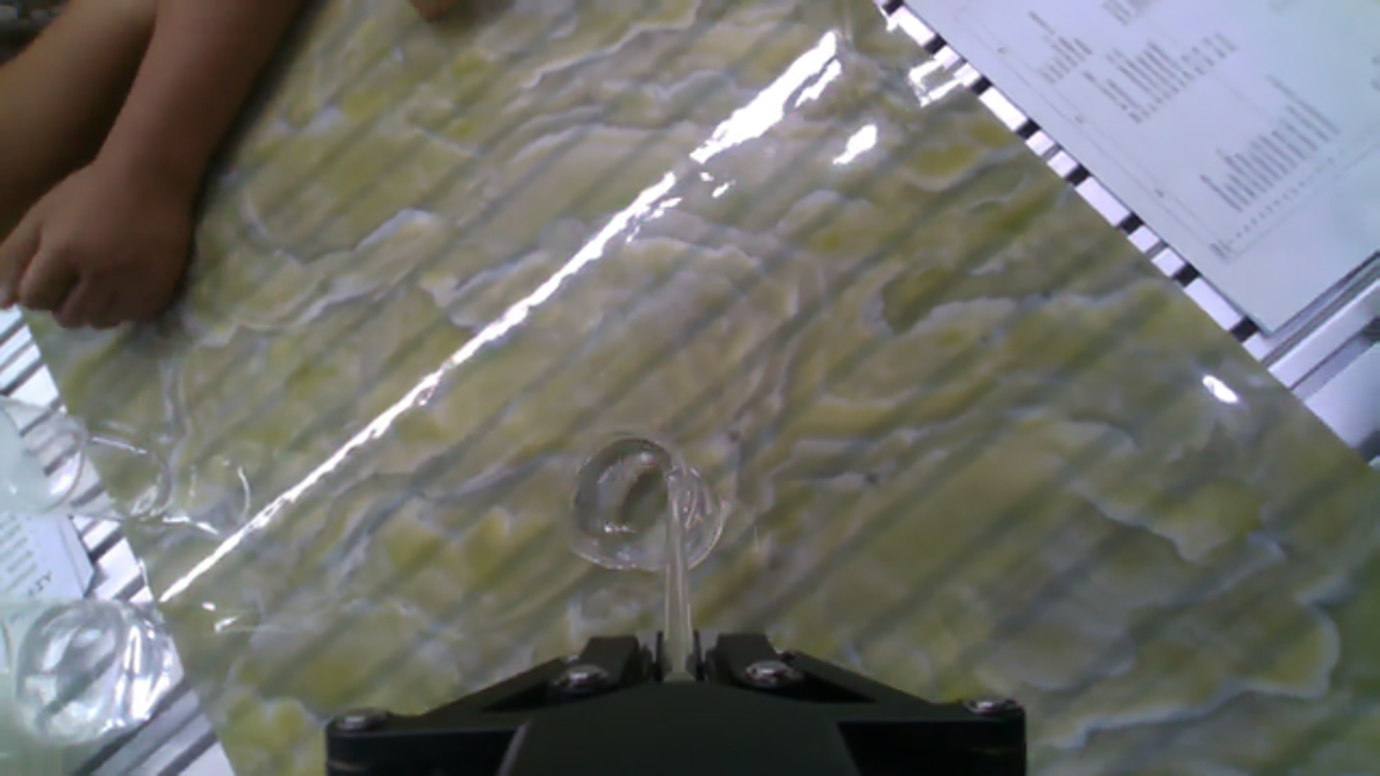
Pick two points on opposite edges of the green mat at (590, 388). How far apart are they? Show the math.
Physical span ≈ 78.2 cm
Edge pixels: (59, 388), (1284, 388)
Span in the image = 1284 - 59 = 1225 px
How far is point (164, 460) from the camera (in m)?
0.666
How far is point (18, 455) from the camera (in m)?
0.668
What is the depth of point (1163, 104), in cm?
53.9
